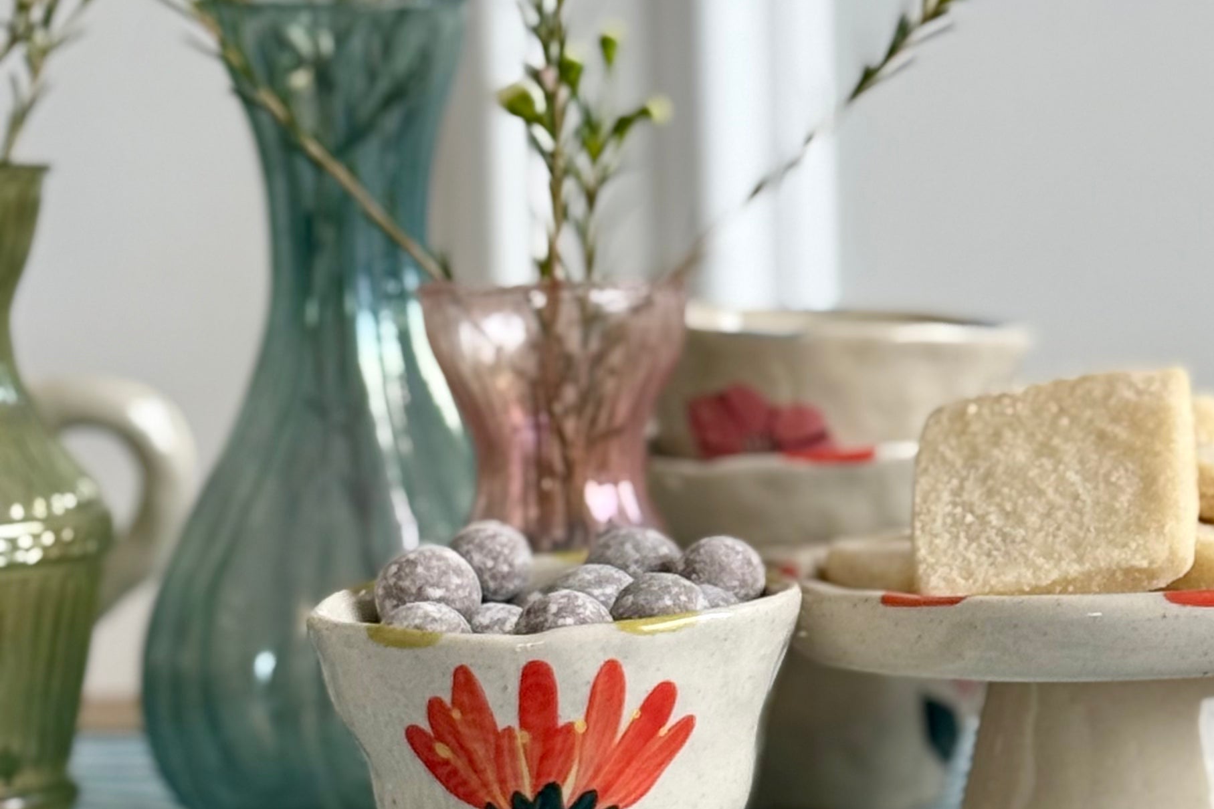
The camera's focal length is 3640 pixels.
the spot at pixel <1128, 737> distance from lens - 26.0in
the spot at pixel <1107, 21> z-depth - 37.4in
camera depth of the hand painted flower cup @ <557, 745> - 24.3in
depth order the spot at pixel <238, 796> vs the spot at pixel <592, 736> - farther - the spot at pixel <238, 796>
